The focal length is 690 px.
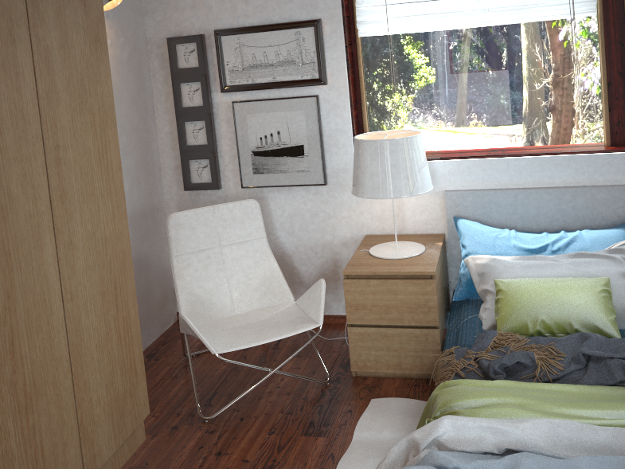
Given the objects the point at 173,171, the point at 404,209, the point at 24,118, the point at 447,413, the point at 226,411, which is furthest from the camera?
the point at 173,171

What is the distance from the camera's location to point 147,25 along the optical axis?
12.8ft

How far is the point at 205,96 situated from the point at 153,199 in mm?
672

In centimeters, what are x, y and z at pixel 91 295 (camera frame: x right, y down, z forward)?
(-75, 20, 241)

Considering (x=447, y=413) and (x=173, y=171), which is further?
(x=173, y=171)

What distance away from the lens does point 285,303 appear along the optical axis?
359 centimetres

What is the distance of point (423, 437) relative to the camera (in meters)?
2.23

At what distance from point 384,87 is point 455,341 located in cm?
144

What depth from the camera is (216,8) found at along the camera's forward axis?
3764mm

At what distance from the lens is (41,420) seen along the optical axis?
2185 millimetres

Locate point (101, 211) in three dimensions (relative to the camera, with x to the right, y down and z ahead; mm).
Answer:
(-741, -81, 2453)

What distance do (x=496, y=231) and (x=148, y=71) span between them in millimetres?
2128

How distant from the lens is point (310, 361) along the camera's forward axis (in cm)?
366

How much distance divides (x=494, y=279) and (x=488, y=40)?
1.28m

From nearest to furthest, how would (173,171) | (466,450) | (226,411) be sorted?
(466,450)
(226,411)
(173,171)

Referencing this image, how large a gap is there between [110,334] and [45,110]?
0.84 meters

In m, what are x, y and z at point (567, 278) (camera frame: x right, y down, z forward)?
(1.07, 0.18, 3.03)

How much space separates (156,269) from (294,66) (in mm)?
1418

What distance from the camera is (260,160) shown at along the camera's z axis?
3914 millimetres

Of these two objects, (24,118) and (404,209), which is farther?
(404,209)

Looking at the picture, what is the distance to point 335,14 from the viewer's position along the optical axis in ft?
11.8

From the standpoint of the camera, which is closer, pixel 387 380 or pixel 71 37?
pixel 71 37

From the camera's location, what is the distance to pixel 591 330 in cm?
286
